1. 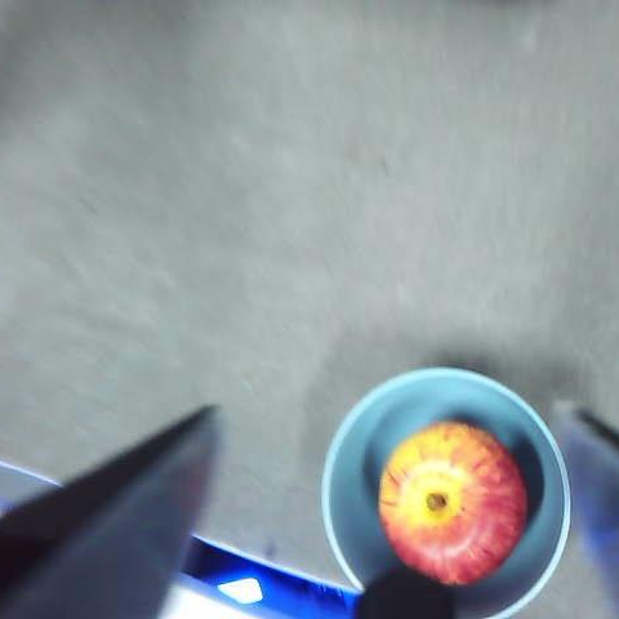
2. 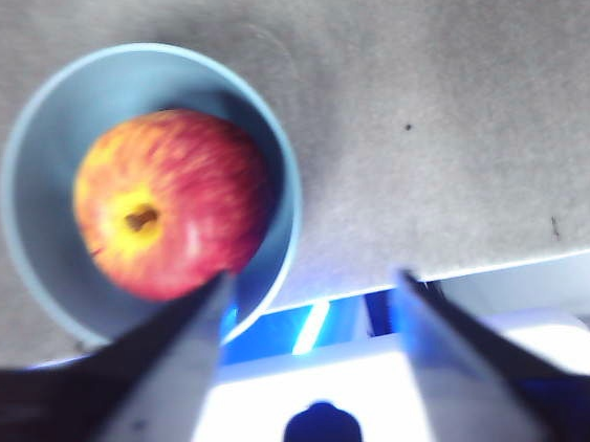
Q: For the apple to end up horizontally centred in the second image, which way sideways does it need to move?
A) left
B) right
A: B
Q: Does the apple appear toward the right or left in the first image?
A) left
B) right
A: B
